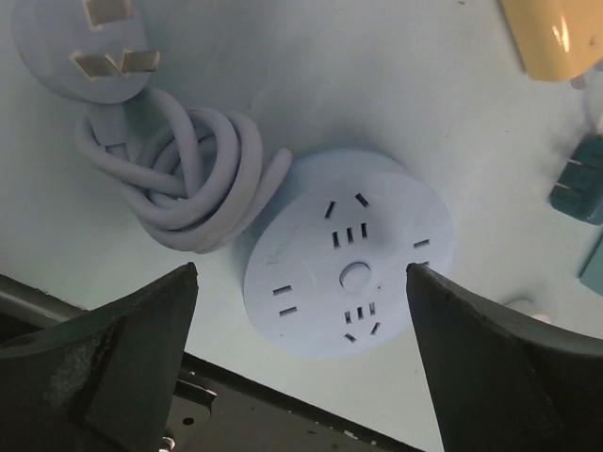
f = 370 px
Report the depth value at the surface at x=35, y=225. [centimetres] 15.5 cm
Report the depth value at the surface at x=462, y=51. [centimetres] 16.5 cm
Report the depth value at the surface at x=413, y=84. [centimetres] 16.6 cm
